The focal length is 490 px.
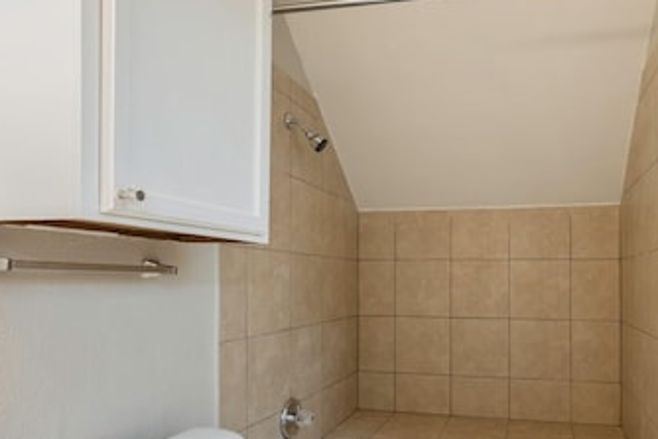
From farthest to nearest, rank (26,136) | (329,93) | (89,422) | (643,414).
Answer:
(329,93) → (643,414) → (89,422) → (26,136)

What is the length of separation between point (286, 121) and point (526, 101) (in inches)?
40.9

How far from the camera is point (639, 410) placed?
172 cm

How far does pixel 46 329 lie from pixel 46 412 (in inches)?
6.9

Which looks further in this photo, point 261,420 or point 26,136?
point 261,420

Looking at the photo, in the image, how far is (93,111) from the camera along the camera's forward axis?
0.97 meters

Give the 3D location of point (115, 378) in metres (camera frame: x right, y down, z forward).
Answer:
(-0.50, 0.40, 1.30)

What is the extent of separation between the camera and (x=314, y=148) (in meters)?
2.27

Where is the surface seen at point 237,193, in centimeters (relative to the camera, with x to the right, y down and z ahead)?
(-21, -5, 132)

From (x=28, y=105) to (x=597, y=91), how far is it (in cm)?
193

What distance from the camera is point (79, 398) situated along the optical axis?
1.21m

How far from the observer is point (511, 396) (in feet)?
7.98

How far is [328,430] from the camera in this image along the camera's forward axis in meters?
2.32

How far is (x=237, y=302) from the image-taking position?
1731mm

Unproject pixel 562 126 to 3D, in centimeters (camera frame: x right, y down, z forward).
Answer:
(109, -42, 212)

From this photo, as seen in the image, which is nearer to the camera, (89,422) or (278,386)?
(89,422)

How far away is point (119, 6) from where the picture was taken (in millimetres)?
1002

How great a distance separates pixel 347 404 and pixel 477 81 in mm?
1772

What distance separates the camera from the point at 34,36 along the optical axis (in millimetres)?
1004

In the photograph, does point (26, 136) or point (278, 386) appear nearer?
point (26, 136)

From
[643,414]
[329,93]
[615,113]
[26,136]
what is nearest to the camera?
[26,136]

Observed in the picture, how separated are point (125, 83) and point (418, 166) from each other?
5.73 feet

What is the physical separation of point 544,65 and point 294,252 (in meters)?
1.30
